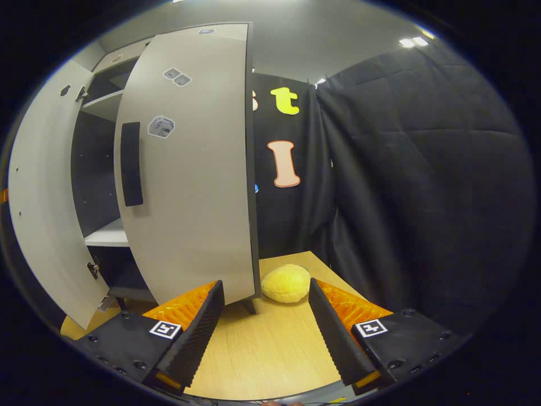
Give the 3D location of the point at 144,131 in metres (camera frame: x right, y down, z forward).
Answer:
(-0.213, -0.140, 0.228)

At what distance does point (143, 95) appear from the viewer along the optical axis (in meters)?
0.204

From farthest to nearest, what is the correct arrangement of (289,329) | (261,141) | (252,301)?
(261,141), (252,301), (289,329)

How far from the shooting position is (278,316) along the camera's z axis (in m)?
0.489

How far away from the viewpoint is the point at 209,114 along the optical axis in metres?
0.282

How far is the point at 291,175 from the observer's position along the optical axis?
103.5 cm

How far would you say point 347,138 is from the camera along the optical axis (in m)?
0.942

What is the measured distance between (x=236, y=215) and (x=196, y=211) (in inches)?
3.21

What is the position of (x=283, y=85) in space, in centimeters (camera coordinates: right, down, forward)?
(9.9, -96.2, 104.5)

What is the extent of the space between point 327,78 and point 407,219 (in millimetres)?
1206

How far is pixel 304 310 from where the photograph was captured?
20.05 inches

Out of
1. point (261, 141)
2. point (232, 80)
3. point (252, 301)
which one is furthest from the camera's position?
point (261, 141)

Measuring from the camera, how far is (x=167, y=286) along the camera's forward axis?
0.294 metres

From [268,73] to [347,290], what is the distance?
5.202 feet

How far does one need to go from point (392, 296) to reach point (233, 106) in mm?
1084

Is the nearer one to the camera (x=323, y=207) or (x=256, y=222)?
(x=256, y=222)

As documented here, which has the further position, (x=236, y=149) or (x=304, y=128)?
(x=304, y=128)

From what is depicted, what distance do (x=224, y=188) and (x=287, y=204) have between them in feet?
2.376

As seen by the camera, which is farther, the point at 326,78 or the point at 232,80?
the point at 326,78

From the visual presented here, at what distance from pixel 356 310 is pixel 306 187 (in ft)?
3.390

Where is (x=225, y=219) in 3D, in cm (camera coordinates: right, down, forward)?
(-8.9, 3.7, 34.5)

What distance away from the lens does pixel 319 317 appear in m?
0.102

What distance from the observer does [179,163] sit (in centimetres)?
27.7
